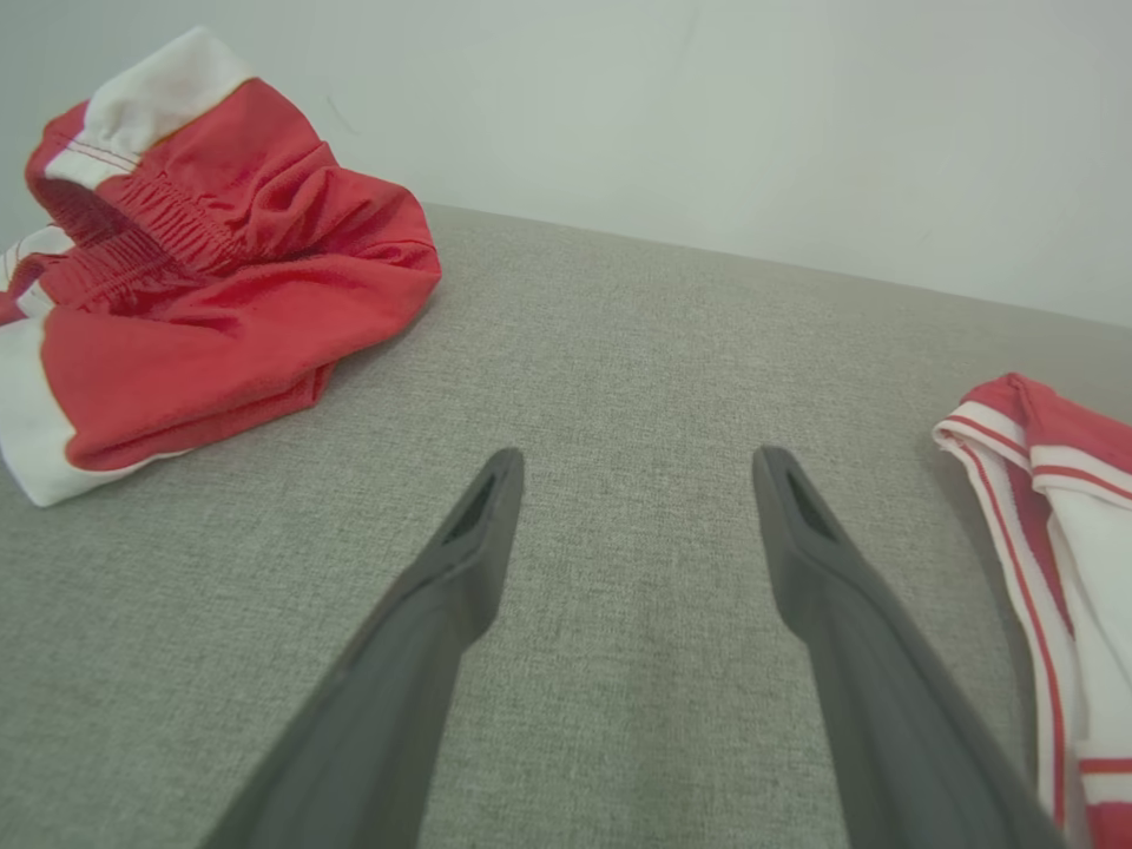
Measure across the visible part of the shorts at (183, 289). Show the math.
Real size ~ 12.7 cm
Edge pixels: (71, 109), (267, 422)
Size in pixels = sqrt((267 - 71)**2 + (422 - 109)**2) = 369 px
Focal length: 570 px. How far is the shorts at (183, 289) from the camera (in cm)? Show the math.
Depth = focal length * real size / size in pixels = 570 * 12.7 / 369 = 19.6 cm
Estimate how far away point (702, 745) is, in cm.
14.9
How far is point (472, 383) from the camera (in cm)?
23.6
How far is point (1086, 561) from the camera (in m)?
0.18
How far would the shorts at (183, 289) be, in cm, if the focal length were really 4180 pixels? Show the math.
Depth = focal length * real size / size in pixels = 4180 * 12.7 / 369 = 143.9 cm
